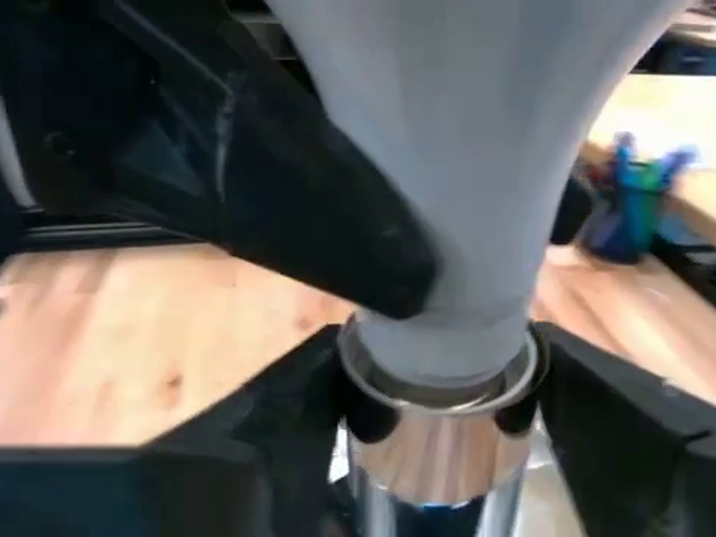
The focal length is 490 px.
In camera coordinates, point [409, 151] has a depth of 6.1 centimetres.
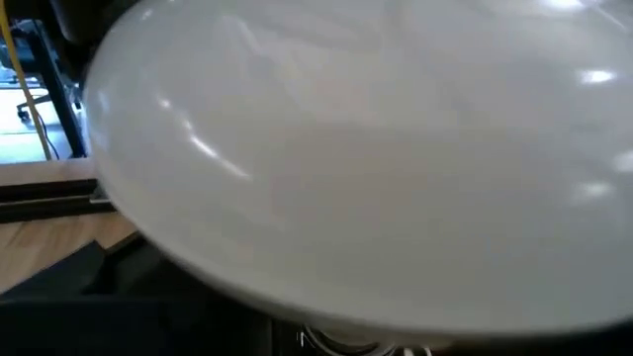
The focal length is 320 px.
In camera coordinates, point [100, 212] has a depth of 52.3 centimetres.
